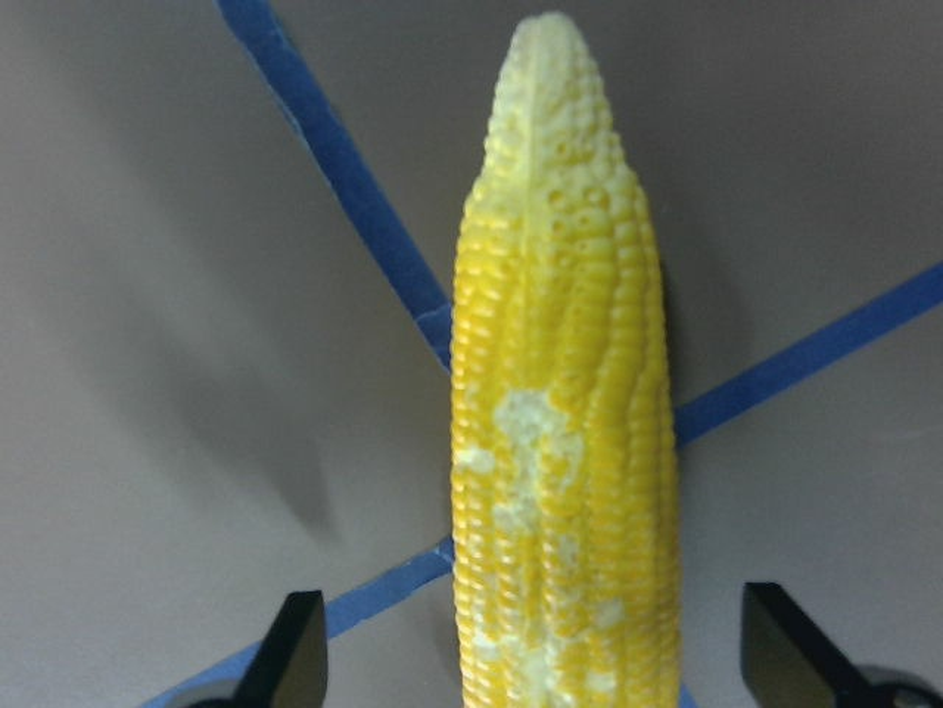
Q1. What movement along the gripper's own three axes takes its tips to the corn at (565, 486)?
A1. Right by 0.5 centimetres, up by 3.5 centimetres, back by 2.2 centimetres

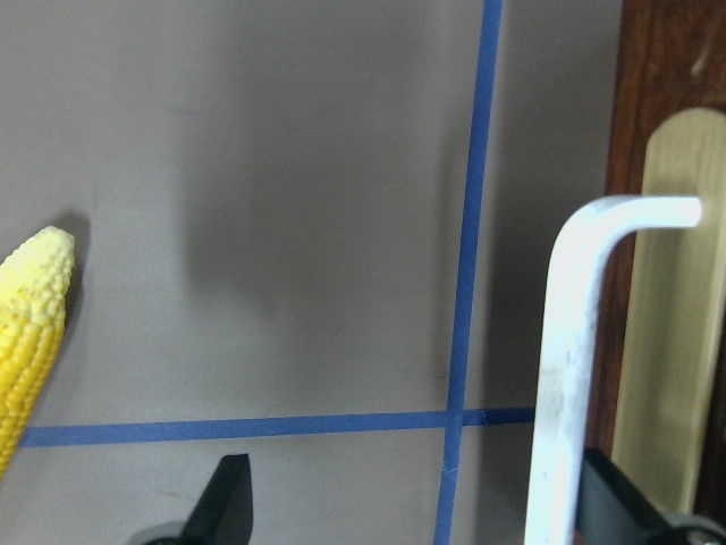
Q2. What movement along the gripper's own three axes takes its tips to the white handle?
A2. Right by 4.3 centimetres, up by 6.9 centimetres, back by 2.0 centimetres

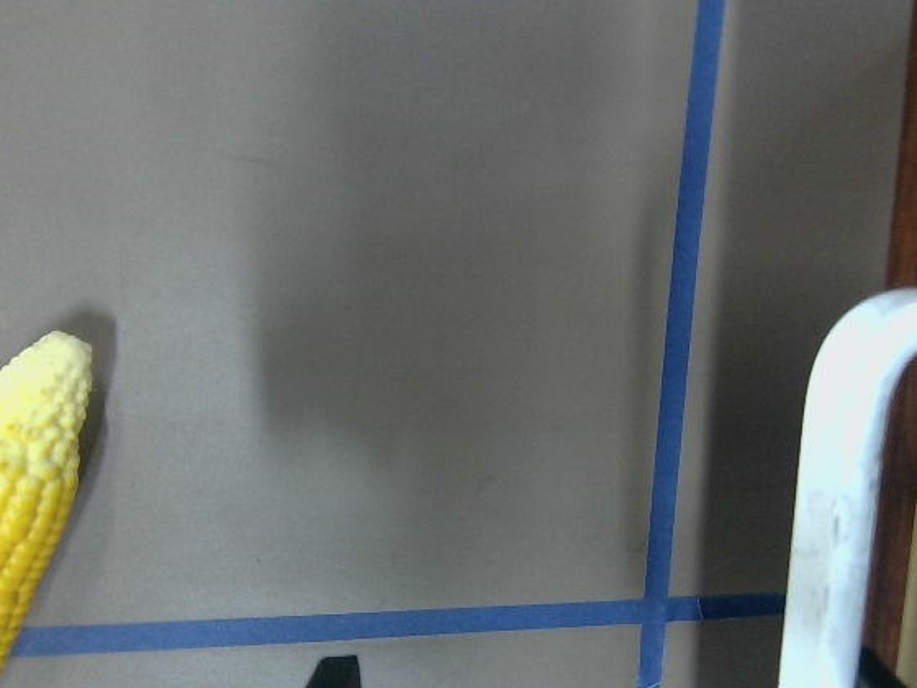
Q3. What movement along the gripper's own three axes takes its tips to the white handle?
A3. Right by 4.8 centimetres, up by 6.7 centimetres, back by 1.5 centimetres

